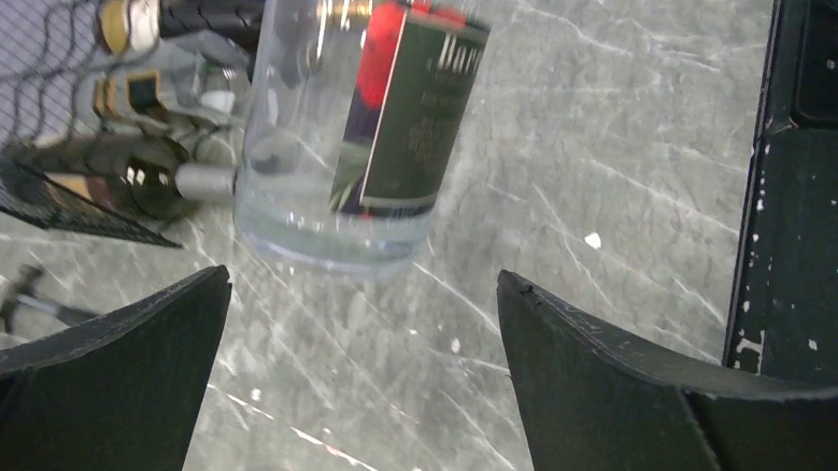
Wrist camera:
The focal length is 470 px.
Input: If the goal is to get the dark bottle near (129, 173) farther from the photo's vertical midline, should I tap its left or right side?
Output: right
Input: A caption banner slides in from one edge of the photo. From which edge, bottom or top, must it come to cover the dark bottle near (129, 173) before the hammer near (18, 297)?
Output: top
